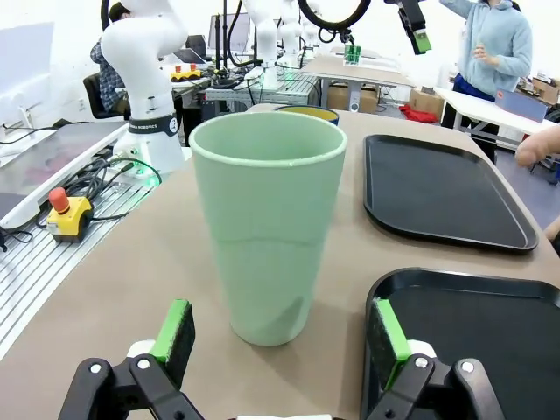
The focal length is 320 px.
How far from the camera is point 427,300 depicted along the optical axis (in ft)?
0.89

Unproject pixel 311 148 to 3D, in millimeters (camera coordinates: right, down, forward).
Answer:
(20, -46, 206)

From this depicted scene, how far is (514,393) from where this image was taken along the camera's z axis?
0.578 ft

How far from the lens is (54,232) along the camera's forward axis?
52.0cm

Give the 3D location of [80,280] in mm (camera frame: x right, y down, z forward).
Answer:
(-210, 66, 281)

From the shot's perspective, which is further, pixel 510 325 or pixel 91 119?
pixel 91 119

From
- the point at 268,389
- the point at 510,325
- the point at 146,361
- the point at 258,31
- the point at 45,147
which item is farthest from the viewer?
the point at 258,31

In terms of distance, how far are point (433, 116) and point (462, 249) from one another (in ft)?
13.57

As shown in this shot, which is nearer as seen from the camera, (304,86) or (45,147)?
(45,147)

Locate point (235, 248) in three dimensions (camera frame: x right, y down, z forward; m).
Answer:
(-0.025, 0.017, 0.172)

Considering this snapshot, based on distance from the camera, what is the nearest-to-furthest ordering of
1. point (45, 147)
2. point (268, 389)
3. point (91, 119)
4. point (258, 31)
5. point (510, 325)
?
point (268, 389) → point (510, 325) → point (45, 147) → point (258, 31) → point (91, 119)

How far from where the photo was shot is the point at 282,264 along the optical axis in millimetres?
177

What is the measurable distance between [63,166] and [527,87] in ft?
15.40

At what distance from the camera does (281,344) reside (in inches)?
9.34

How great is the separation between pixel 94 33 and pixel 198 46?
1.32 meters

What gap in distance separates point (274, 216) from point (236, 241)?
28mm

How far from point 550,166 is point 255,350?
430.0cm

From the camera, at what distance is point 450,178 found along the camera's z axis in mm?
491

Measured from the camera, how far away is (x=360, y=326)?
0.25m

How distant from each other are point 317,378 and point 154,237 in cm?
23.8

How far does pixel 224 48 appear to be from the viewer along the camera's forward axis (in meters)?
1.96

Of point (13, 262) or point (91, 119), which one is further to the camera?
point (91, 119)

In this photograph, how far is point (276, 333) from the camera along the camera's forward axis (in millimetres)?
226
